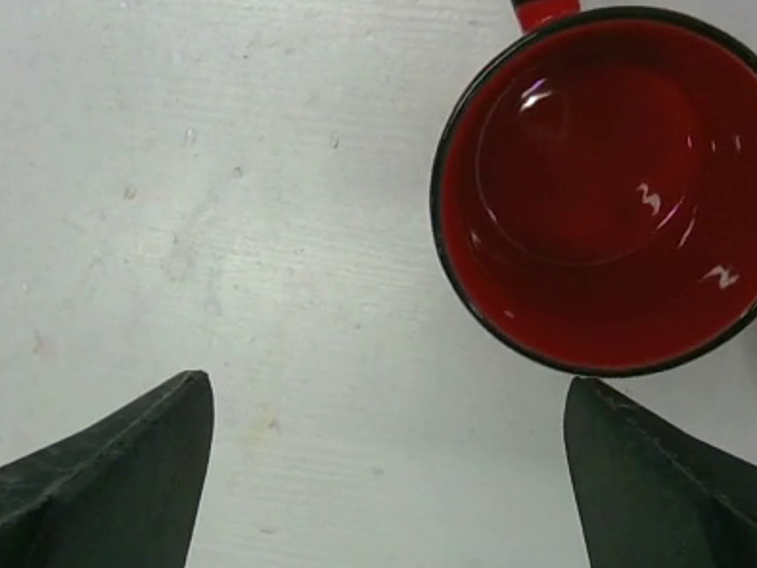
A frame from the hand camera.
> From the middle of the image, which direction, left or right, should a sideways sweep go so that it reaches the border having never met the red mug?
Left
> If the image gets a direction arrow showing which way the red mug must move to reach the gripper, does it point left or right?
Left
